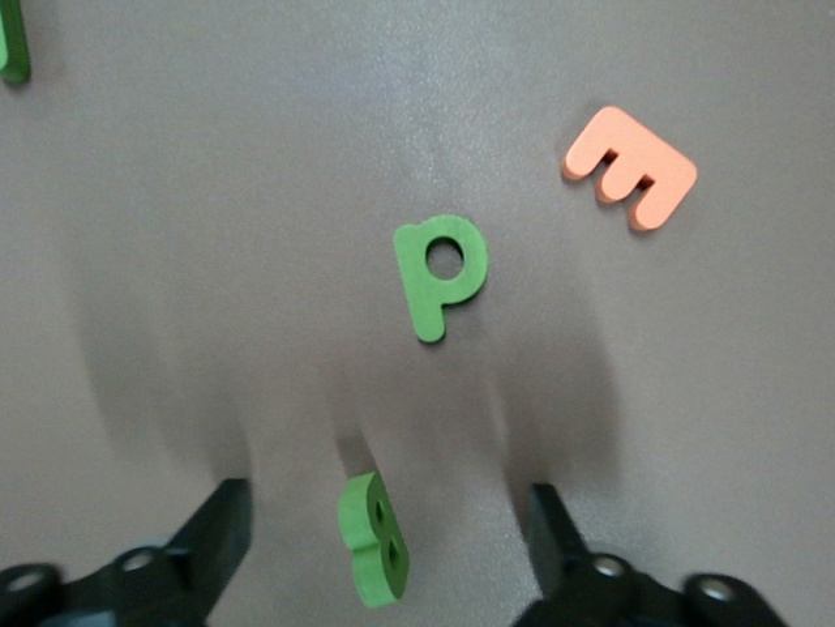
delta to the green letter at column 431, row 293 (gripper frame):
right: 1.3cm, up: 7.1cm, back: 2.0cm
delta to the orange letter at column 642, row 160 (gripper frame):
right: 6.9cm, up: 10.6cm, back: 2.3cm
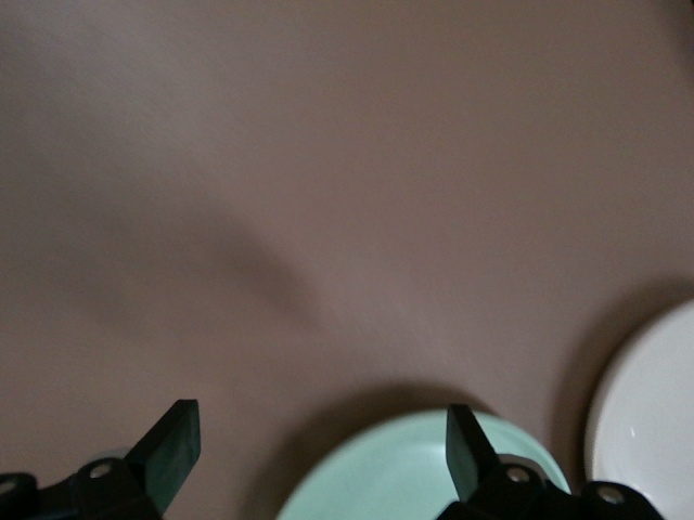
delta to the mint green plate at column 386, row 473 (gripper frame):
right: 3.1cm, down: 6.7cm, forward: 7.4cm
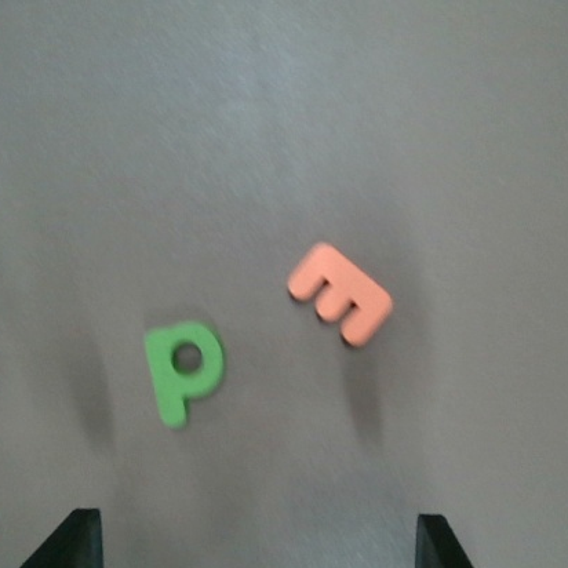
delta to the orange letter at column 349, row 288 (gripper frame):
right: 2.8cm, up: 7.7cm, forward: 1.7cm
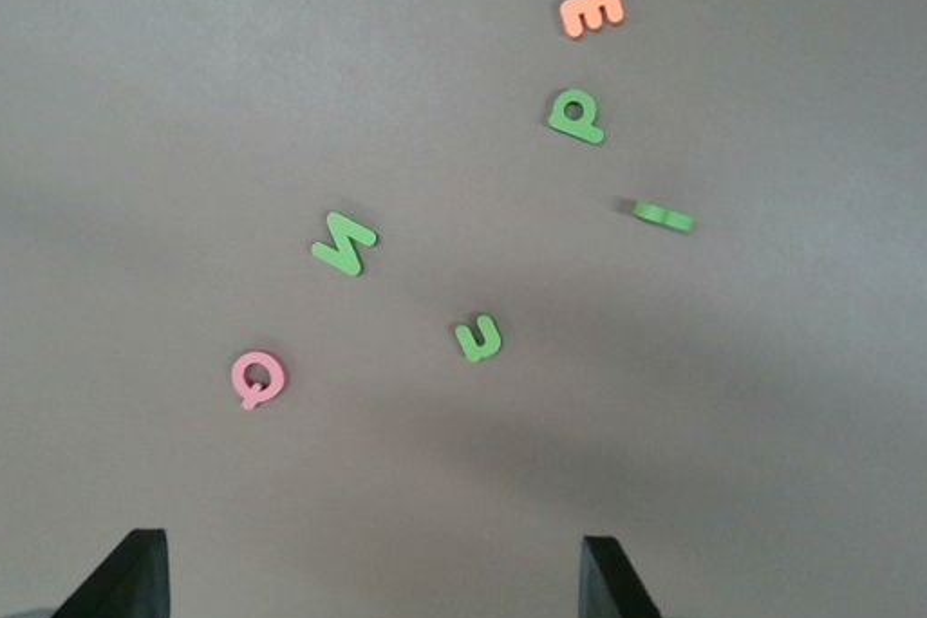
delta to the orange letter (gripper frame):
right: 10.2cm, up: 20.6cm, forward: 24.2cm
